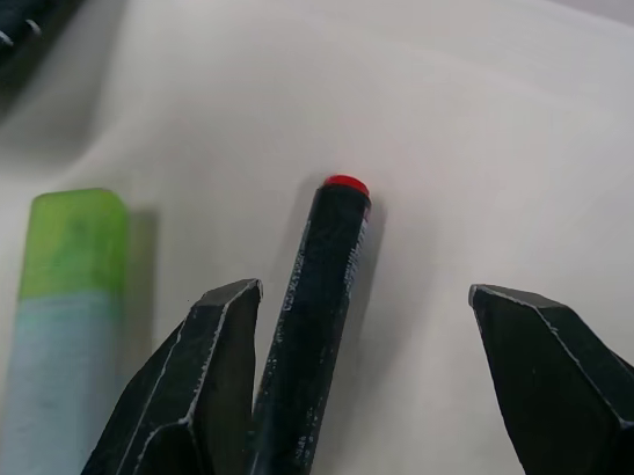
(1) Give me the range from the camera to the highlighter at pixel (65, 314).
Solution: From where the picture was taken, the highlighter at pixel (65, 314) is about 131 millimeters away.
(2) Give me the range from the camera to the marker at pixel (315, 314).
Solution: From where the picture was taken, the marker at pixel (315, 314) is about 134 millimeters away.
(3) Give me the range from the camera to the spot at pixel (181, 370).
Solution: From where the picture was taken, the spot at pixel (181, 370) is about 65 millimeters away.
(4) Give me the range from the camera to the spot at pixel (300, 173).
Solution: From where the picture was taken, the spot at pixel (300, 173) is about 172 millimeters away.
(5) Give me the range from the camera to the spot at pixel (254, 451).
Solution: From where the picture was taken, the spot at pixel (254, 451) is about 117 millimeters away.
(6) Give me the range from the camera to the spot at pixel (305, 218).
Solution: From where the picture was taken, the spot at pixel (305, 218) is about 164 millimeters away.
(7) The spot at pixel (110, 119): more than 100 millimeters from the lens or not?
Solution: yes
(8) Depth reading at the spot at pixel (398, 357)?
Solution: From the viewpoint of this photo, the spot at pixel (398, 357) is 142 millimeters away.
